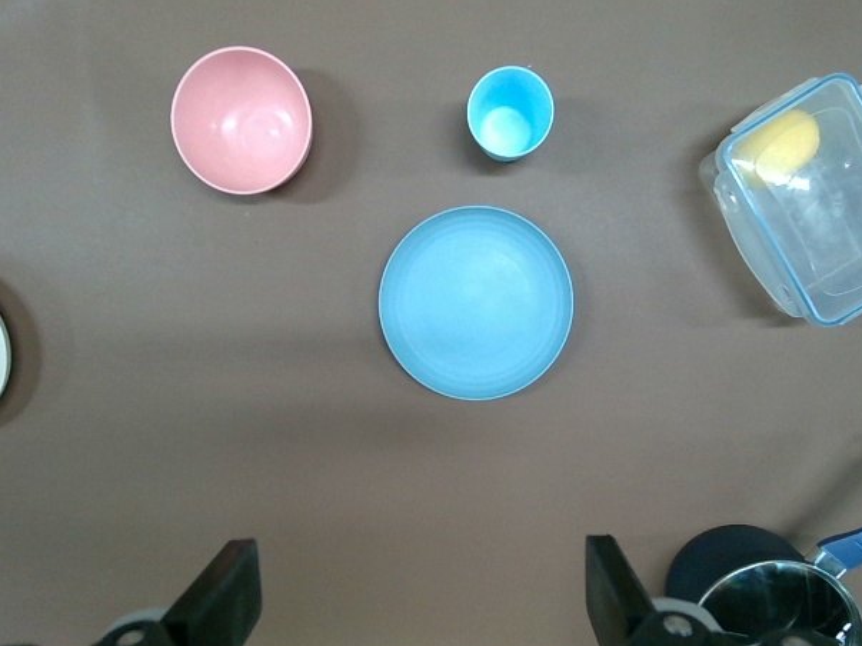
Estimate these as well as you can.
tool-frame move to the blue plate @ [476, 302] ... right 3.2 cm, up 5.3 cm, forward 43.4 cm
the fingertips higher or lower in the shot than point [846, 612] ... higher
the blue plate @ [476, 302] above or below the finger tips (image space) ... above
